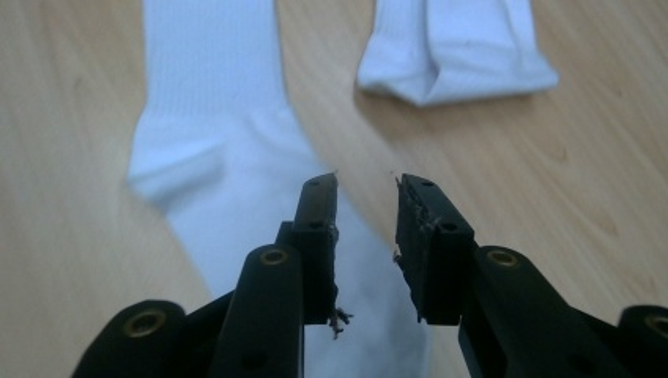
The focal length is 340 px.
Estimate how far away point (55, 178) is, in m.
0.16
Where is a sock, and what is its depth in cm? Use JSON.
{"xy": [452, 51], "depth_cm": 17.8}
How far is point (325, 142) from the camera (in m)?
0.18
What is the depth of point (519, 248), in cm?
18.6
